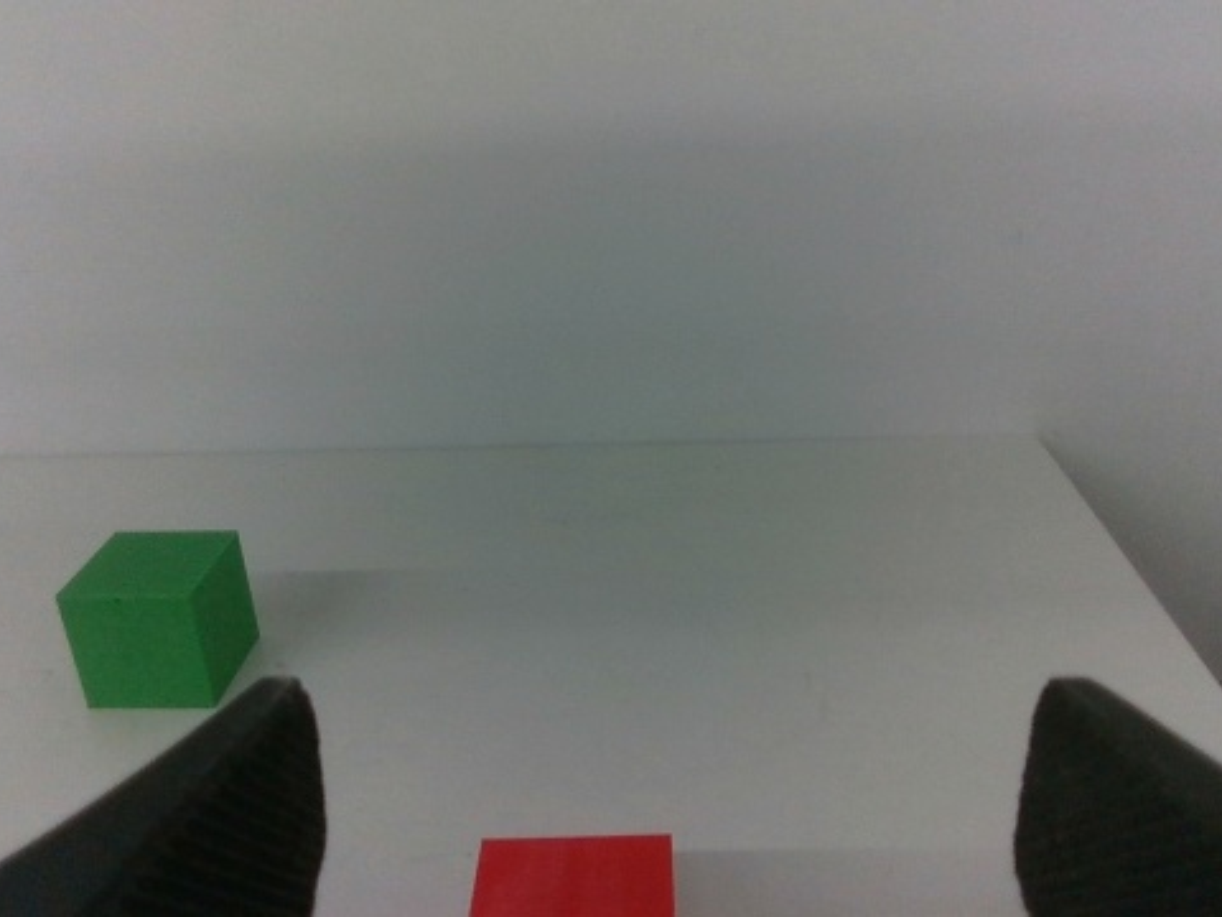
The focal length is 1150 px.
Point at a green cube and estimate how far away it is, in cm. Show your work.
Pixel: (159, 615)
Opposite edges: (65, 624), (256, 618)
Span in the image = sqrt((256 - 65)**2 + (624 - 618)**2) = 191 px
True span ~ 7.1 cm
Depth = focal length * true span / span in the image = 1150 * 7.1 / 191 = 42.7 cm
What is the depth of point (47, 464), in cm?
61.1
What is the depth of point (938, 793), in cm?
38.9
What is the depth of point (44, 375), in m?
0.641
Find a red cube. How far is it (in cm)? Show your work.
Pixel: (571, 874)
Opposite edges: (477, 874), (673, 874)
Span in the image = 673 - 477 = 196 px
True span ~ 4.9 cm
Depth = focal length * true span / span in the image = 1150 * 4.9 / 196 = 28.8 cm
